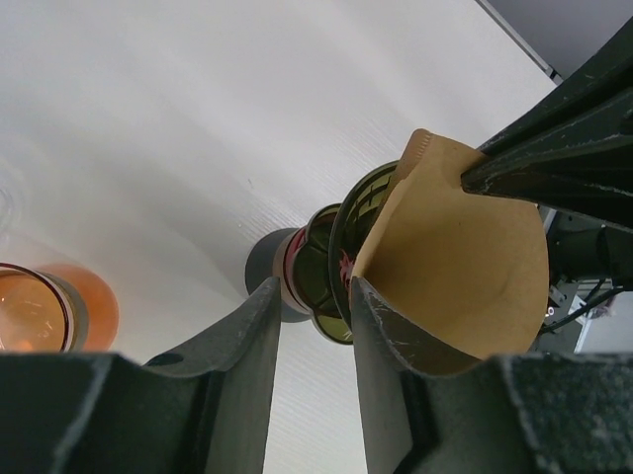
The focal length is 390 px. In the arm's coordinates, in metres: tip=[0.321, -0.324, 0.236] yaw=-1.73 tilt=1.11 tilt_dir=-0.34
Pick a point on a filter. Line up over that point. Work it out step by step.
Filter: pixel (465, 257)
Where the gripper would land: (236, 304)
Gap right in the picture ≈ 0.089 m
Gap up in the picture ≈ 0.018 m
Picture right, in the arm's axes = (cos(yaw), sin(yaw)) = (cos(-1.73), sin(-1.73)) = (-0.159, -0.987)
Picture up, in the arm's axes = (-sin(yaw), cos(yaw)) = (0.987, -0.159)
Move = gap right × picture right + gap up × picture up = 0.089 × (-0.159, -0.987) + 0.018 × (0.987, -0.159) = (0.004, -0.091) m
Target = tip + move = (0.321, -0.324) + (0.004, -0.091) = (0.325, -0.415) m
Length of the move = √(0.004² + (-0.091)²) = 0.091 m
Lined up before the move (within 0.02 m)? 0.091 ≥ 0.02, so no
